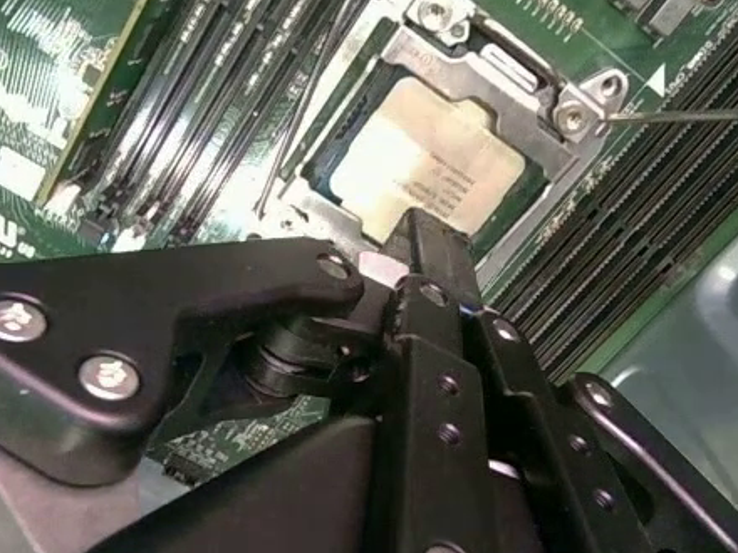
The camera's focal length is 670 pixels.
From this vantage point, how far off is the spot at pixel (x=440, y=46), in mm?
174 mm.
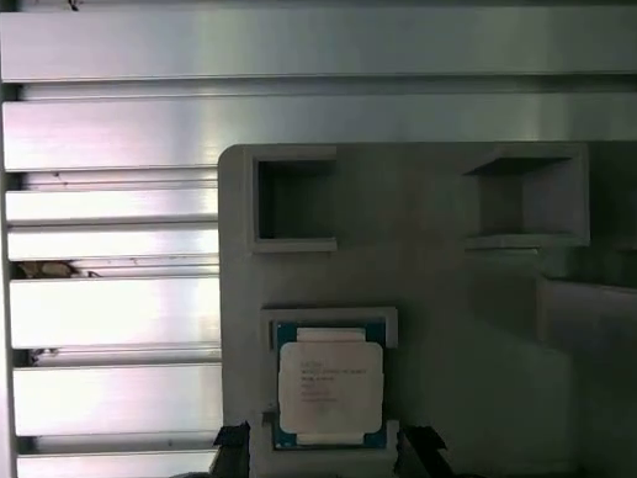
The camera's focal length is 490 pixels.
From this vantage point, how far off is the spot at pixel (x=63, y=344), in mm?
212 mm.
